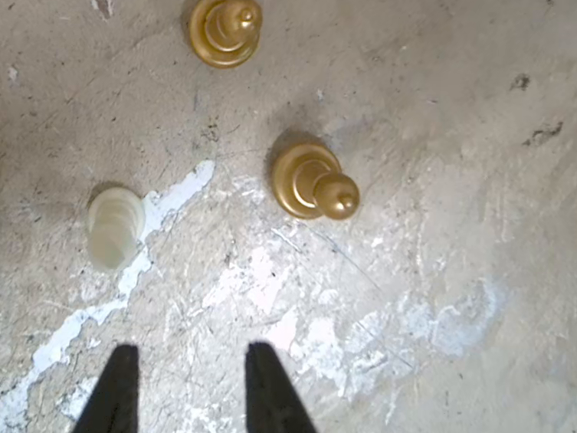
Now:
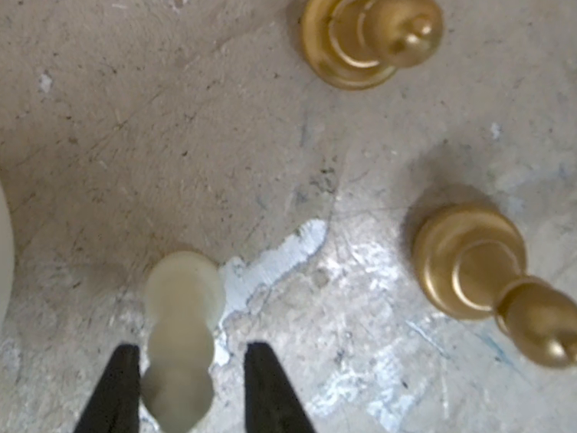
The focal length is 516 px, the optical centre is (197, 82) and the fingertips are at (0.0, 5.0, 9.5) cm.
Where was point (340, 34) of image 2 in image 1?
[212, 30]
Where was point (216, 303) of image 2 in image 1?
[140, 225]
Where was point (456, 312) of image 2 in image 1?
[303, 219]
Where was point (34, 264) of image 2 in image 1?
[5, 206]
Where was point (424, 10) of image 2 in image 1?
[248, 6]
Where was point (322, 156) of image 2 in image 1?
[208, 116]
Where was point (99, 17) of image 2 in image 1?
[51, 26]
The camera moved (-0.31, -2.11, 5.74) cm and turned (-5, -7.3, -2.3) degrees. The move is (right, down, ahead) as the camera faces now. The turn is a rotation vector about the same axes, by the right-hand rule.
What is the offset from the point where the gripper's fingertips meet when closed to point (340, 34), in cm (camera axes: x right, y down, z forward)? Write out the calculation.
In image 1: (212, 30)
Lens distortion: small
With the camera's turn undone = (212, 30) rotated by (5, 7.3, 2.3) degrees = (282, -15)
Shift in x = 282 - 340 = -58 px
Pixels from centre = 282 - 197 = 85 px
Depth = (focal length × move right - pixels from centre × move ahead) / shift = (516 × (-0.31) - 85 × 5.74) / (-58) = (-159.96 - 487.9) / (-58) = -647.86 / (-58) = 11.2 cm
Right of the camera = (x - centre x) × depth / focal length = (340 - 197) × 11.2 / 516 = 3.1 cm
Down from the camera = (y - centre y) × depth / focal length = (34 - 82) × 11.2 / 516 = -1.0 cm
Offset = (right, down, depth) - fingertips = (3.1, -1.0, 11.2) - (0.0, 5.0, 9.5) = (3.1, -6.0, 1.7) cm
Between the fingers? no
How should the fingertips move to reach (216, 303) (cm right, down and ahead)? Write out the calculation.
In image 1: (140, 225)
Lens distortion: small
With the camera's turn undone = (140, 225) rotated by (5, 7.3, 2.3) degrees = (202, 176)
Shift in y = 176 - 303 = -127 px
Pixels from centre = 176 - 82 = 94 px
Depth = (focal length × move down - pixels from centre × move ahead) / shift = (516 × (-2.11) - 94 × 5.74) / (-127) = (-1088.76 - 539.56) / (-127) = -1628.32 / (-127) = 12.8 cm
Right of the camera ≈ 0.5 cm
Down from the camera ≈ 5.1 cm
Offset = (right, down, depth) - fingertips = (0.5, 5.1, 12.8) - (0.0, 5.0, 9.5) = (0.5, 0.1, 3.3) cm
Between the fingers? no
